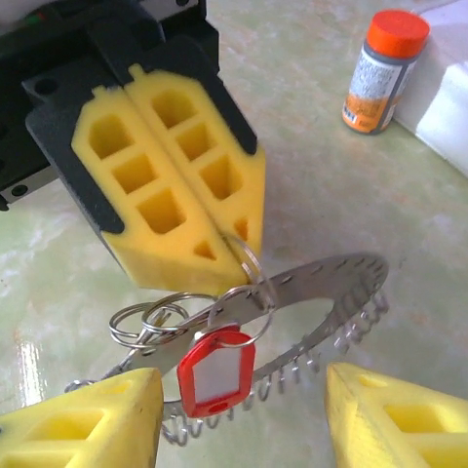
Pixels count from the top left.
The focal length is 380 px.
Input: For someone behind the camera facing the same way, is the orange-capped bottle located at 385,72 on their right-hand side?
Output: yes
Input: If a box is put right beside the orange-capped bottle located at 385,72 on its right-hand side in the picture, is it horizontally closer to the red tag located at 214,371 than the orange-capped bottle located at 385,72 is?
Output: no
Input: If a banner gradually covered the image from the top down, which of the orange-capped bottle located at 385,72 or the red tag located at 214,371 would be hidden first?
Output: the orange-capped bottle
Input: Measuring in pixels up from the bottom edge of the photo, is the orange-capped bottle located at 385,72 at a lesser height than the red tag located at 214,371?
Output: no
